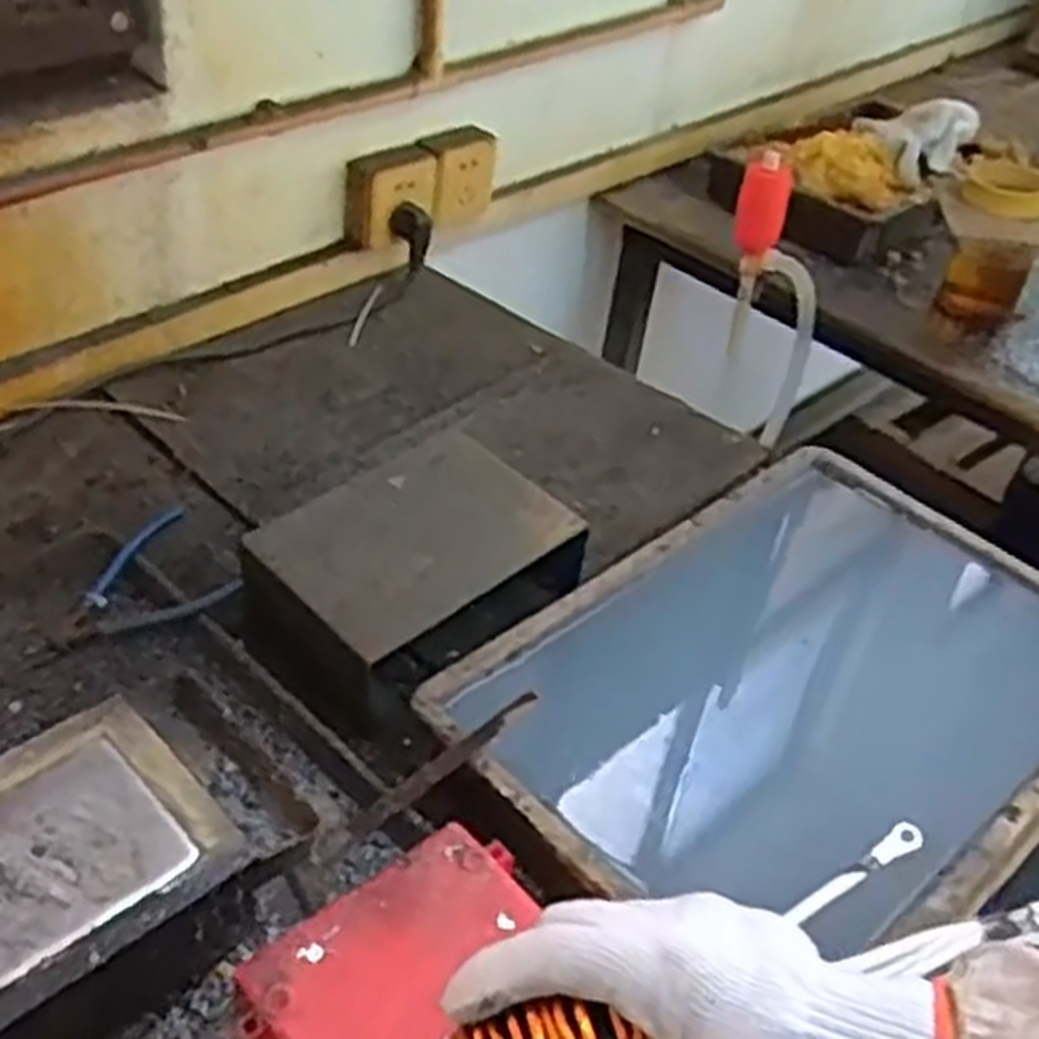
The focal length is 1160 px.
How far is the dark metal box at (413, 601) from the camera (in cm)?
83.0
